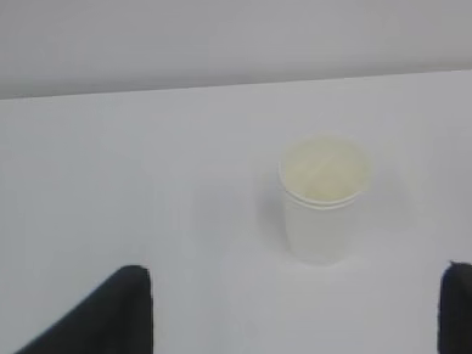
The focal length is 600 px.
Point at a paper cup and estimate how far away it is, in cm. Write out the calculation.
Location: (325, 170)
Endpoints: (324, 138), (324, 264)
Apparent span = 264 - 138 = 126 px
Physical span ≈ 10.0 cm
Depth = focal length · physical span / apparent span = 600 · 10.0 / 126 = 47.6 cm
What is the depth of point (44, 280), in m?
0.464
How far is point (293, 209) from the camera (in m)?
0.430
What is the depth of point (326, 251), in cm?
46.3
